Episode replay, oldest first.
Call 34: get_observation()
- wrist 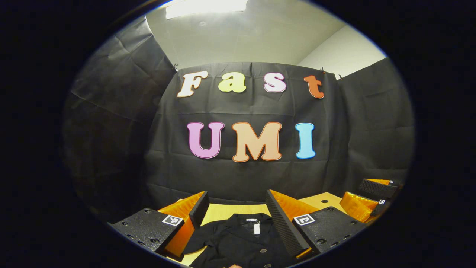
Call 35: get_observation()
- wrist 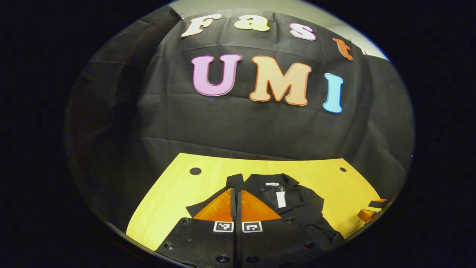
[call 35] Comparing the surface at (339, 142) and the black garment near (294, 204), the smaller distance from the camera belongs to the black garment near (294, 204).
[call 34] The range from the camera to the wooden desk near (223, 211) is 530 millimetres.
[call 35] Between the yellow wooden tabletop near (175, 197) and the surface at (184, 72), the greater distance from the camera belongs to the surface at (184, 72).
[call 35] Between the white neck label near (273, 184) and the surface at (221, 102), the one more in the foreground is the white neck label near (273, 184).
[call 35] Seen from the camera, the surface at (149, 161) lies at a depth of 725 millimetres.
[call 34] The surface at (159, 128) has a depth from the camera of 825 millimetres.
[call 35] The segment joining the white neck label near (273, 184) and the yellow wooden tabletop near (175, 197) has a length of 352 millimetres.
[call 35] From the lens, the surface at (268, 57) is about 466 millimetres away.
